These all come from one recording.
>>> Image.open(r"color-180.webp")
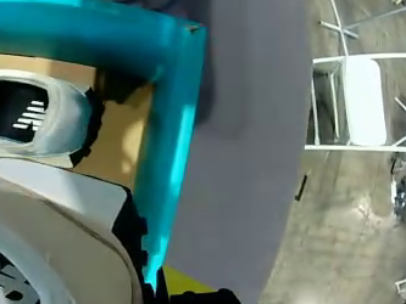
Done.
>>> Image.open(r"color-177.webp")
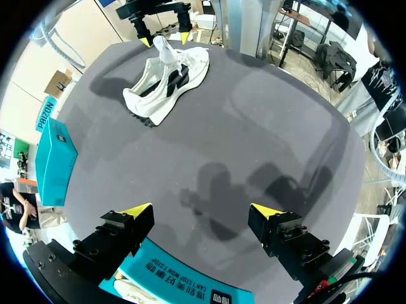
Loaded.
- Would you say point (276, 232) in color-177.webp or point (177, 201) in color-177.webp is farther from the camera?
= point (177, 201) in color-177.webp
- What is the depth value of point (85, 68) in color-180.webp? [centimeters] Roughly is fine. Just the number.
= 26
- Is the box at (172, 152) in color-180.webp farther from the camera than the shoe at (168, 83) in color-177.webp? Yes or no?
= no
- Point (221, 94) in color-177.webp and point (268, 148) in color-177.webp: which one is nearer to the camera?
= point (268, 148) in color-177.webp
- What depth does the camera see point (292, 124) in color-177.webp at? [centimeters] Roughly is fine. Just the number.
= 28
